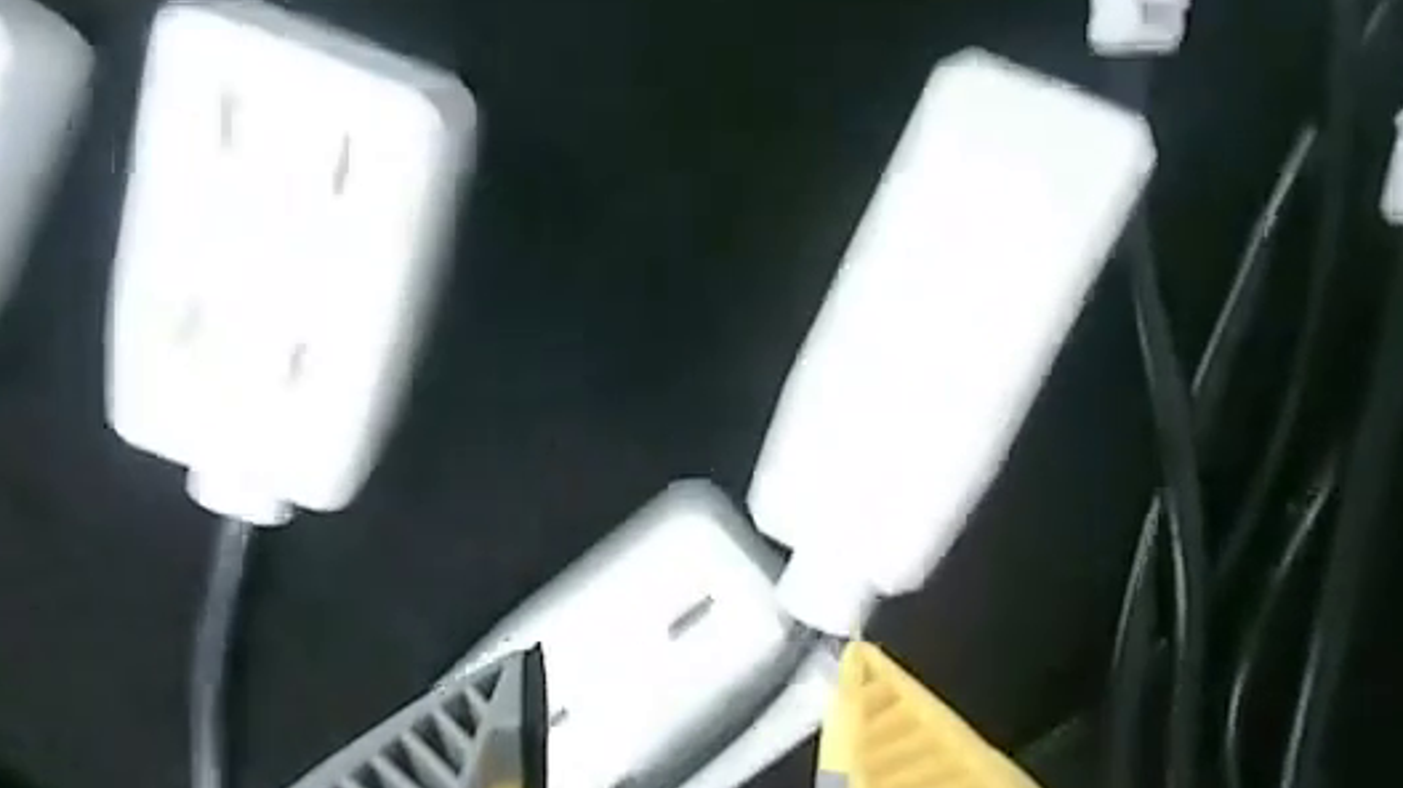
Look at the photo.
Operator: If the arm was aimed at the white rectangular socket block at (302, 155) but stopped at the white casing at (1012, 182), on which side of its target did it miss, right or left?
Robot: right
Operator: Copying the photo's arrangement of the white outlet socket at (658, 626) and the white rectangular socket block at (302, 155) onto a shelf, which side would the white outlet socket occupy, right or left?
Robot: right
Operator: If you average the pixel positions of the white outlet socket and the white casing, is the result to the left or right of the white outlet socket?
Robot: right
